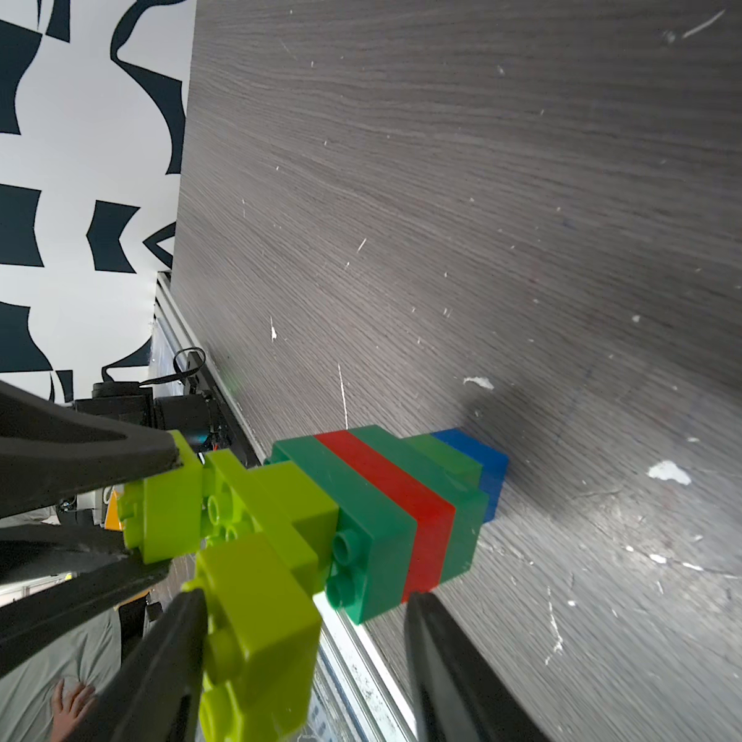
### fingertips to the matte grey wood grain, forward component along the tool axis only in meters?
0.093 metres

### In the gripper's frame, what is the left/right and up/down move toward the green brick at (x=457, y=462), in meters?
right: 0.059 metres, then down: 0.023 metres

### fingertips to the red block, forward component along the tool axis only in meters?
0.047 metres

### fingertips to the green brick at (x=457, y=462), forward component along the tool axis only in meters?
0.082 metres

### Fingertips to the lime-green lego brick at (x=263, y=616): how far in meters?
0.013 metres

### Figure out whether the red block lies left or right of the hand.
right

